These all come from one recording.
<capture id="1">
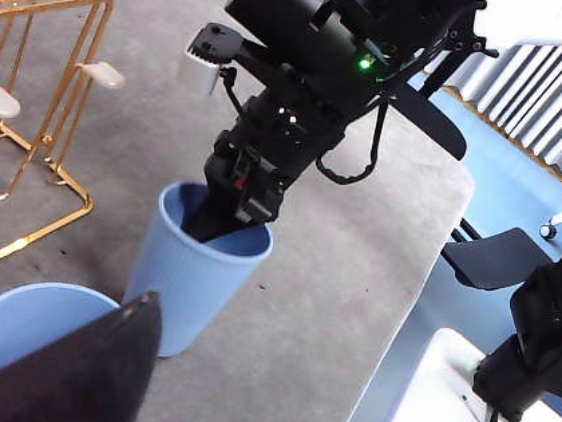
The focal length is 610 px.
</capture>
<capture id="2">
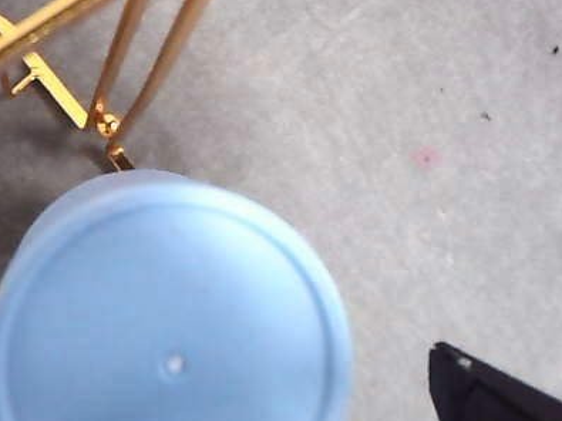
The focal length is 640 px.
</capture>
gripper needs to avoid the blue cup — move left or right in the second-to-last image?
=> right
